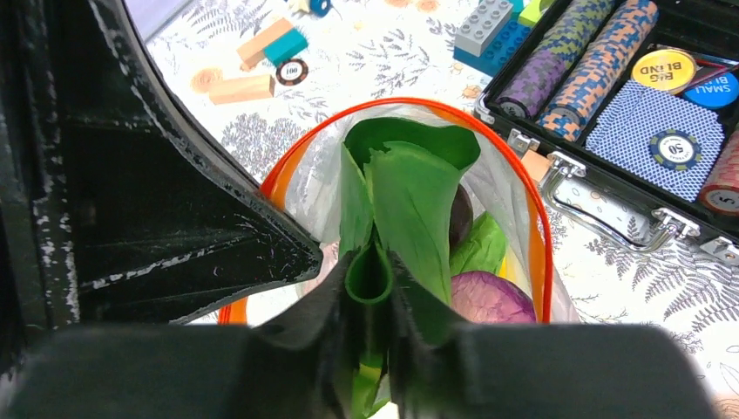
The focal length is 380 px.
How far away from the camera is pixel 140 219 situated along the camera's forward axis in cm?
9.7

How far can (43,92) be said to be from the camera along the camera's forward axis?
6.4 centimetres

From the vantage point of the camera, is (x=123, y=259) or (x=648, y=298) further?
(x=648, y=298)

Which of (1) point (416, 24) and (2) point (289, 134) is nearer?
(2) point (289, 134)

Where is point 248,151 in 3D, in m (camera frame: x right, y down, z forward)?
(-0.139, -0.070, 0.421)

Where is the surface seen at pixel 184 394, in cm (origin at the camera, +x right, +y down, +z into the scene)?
(-1.5, 1.5, 3.0)

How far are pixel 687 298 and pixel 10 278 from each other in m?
0.414

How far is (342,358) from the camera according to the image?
3.18 inches

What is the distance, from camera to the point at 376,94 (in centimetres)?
42.6

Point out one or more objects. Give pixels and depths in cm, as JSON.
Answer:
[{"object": "open black case", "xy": [629, 184], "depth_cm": 31.3}]

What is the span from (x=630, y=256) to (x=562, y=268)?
59 millimetres

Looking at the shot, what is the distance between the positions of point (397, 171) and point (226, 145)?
33.5 cm

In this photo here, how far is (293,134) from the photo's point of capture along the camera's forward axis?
0.421 meters

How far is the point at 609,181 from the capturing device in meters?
0.321

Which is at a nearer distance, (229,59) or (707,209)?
(707,209)

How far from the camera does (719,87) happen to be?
36.0cm

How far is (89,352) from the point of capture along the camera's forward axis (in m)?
0.032
